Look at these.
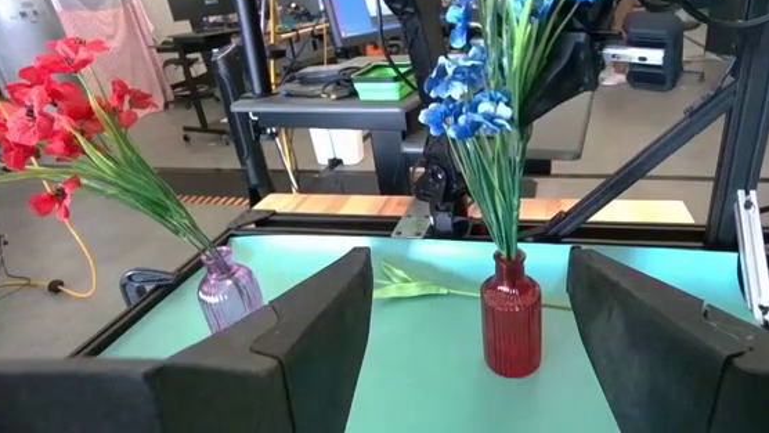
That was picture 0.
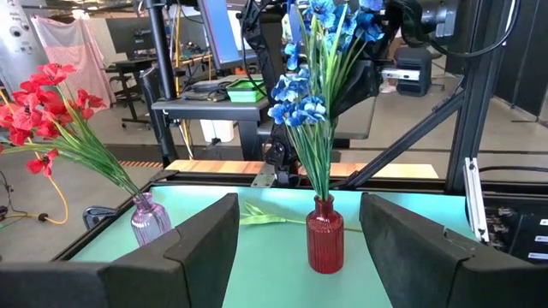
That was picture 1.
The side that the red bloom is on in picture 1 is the left.
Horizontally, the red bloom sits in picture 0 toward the left.
